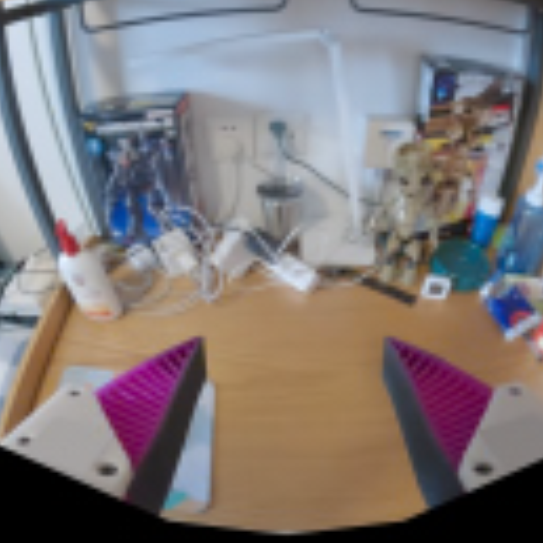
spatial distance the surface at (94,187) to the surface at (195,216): 218 millimeters
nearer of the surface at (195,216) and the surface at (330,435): The surface at (330,435)
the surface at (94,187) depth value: 662 millimeters
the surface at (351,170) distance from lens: 624 millimeters
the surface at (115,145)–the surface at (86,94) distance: 138 millimeters
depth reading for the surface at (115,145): 570 millimeters
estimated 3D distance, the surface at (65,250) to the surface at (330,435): 461 millimeters
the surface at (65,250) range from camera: 500 millimeters
